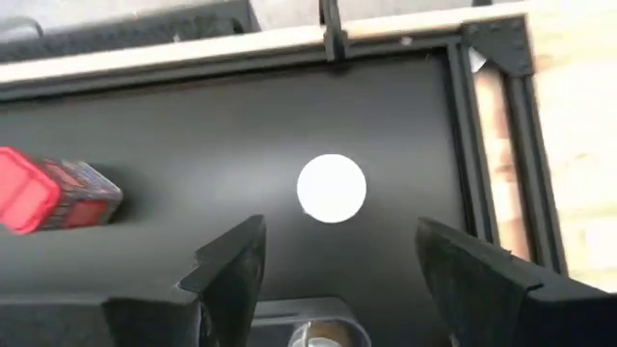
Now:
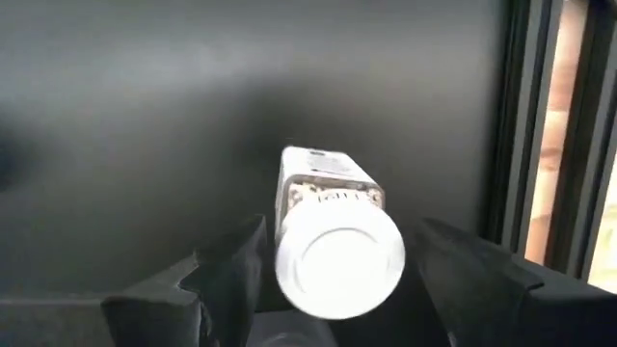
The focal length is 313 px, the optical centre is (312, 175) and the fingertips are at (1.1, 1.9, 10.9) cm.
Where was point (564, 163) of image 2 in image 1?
[518, 176]
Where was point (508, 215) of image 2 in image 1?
[478, 225]
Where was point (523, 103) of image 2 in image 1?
[466, 145]
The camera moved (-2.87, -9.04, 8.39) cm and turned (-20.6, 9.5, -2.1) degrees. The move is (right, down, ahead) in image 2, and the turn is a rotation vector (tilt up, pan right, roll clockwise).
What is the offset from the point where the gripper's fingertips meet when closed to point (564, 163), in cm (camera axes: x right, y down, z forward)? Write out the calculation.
Same point in image 1: (518, 176)
Lens distortion: small
With the camera's turn undone = (518, 176) rotated by (20.6, -9.5, 2.1) degrees = (461, 70)
Parallax in x = 461 - 564 = -103 px
Pixels from centre = 461 - 312 = 149 px
Depth = (focal length * move right - pixels from centre * move ahead) / parallax = (313 * (-2.87) - 149 * 8.39) / (-103) = (-898.31 - 1250.11) / (-103) = -2148.42 / (-103) = 20.9 cm
Right of the camera: about 17.1 cm
Down from the camera: about -0.8 cm
From the fingertips = (right, down, depth) - fingertips = (17.1, -0.8, 20.9) - (1.1, 1.9, 10.9) = (16.0, -2.7, 10.0) cm
Between the fingers? no
